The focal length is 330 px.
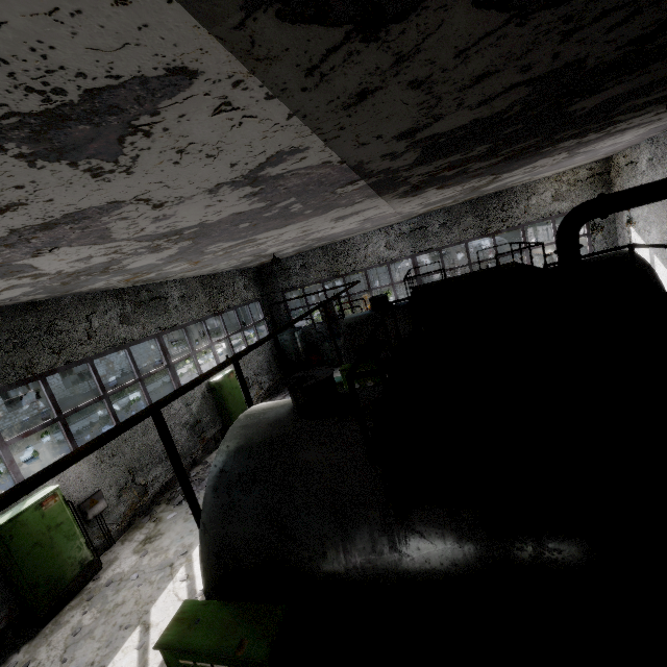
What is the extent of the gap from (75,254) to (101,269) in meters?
1.98

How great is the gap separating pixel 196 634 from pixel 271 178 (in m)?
5.16

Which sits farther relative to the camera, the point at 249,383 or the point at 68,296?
the point at 249,383

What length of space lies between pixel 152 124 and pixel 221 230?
4433mm

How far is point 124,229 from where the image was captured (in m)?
4.65

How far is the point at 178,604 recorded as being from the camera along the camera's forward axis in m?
6.78

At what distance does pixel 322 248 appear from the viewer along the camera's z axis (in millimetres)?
19000

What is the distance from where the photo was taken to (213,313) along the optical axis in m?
15.4

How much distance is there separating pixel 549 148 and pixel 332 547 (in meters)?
9.67

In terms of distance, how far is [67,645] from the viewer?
6586 millimetres

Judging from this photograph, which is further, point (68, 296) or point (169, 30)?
point (68, 296)

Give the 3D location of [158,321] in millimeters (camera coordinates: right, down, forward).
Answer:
(-6486, -445, 12391)

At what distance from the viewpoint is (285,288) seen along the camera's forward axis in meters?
20.2

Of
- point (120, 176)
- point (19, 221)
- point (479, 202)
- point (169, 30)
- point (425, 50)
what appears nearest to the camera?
point (169, 30)

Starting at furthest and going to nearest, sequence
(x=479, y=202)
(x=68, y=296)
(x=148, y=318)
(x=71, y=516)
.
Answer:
(x=479, y=202) → (x=148, y=318) → (x=68, y=296) → (x=71, y=516)

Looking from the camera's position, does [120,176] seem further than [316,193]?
No

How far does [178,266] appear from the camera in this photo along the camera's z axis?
393 inches

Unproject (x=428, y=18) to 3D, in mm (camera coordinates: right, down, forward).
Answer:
(586, -1939, 2051)

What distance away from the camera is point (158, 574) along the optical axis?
7727 millimetres

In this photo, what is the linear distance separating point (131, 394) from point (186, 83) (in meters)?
32.7

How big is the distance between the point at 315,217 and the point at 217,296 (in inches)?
368

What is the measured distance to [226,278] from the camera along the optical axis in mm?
17000

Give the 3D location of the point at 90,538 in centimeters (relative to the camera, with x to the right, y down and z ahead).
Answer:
(-641, 540, 879)
